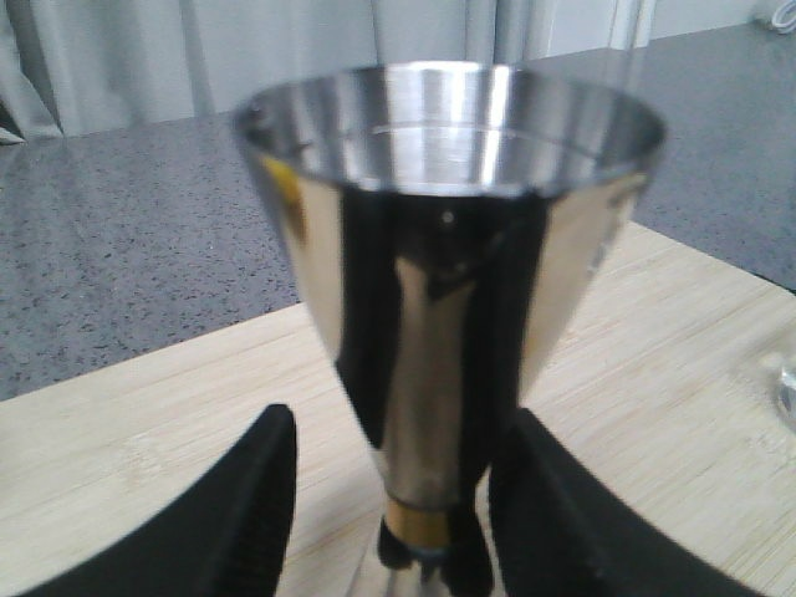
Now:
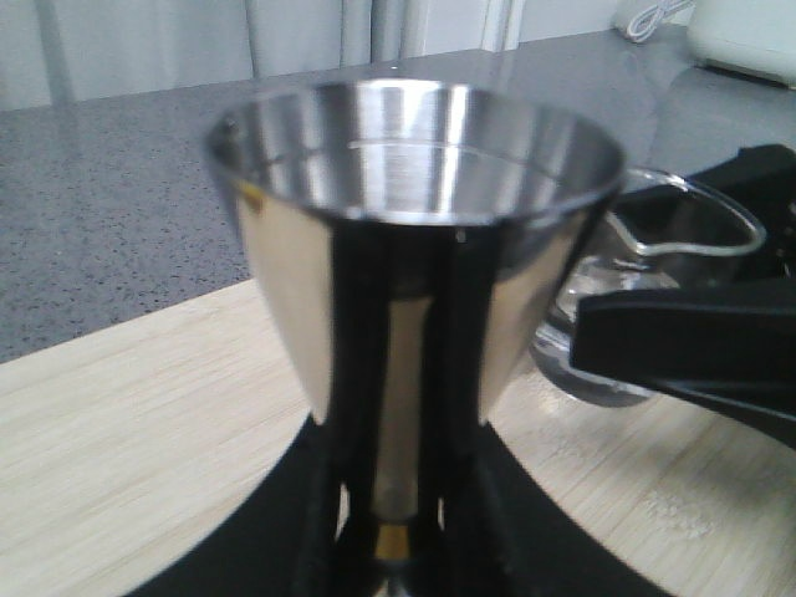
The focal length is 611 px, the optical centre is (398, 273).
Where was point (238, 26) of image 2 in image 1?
[365, 35]
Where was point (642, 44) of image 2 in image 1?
[789, 34]
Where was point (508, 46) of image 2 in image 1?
[638, 44]
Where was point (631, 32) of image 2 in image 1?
[776, 23]
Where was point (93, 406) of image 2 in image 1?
[259, 389]
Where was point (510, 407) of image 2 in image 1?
[714, 411]
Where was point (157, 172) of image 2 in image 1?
hidden
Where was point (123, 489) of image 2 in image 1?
hidden
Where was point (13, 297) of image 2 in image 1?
[172, 288]
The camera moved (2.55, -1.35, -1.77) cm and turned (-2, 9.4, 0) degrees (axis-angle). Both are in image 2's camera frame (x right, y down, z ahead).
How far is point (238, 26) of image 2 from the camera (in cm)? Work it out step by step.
In image 1: (365, 35)
Lens distortion: small
Without the rotation = (365, 35) rotated by (2, -9.4, 0) degrees = (261, 4)
Disparity in x = 261 - 238 = 23 px
Pixels from centre = 261 - 398 = -137 px
Depth = (focal length × move right - pixels from centre × move ahead) / disparity = (611 × 2.55 - (-137) × (-1.77)) / 23 = (1558.05 - 242.49) / 23 = 1315.56 / 23 = 57.2 cm
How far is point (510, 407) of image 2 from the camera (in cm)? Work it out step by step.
In image 1: (714, 411)
Lens distortion: small
Without the rotation = (714, 411) rotated by (2, -9.4, 0) degrees = (594, 380)
Disparity in x = 594 - 510 = 84 px
Pixels from centre = 594 - 398 = 196 px
Depth = (focal length × move right - pixels from centre × move ahead) / disparity = (611 × 2.55 - 196 × (-1.77)) / 84 = (1558.05 - (-346.92)) / 84 = 1904.97 / 84 = 22.7 cm
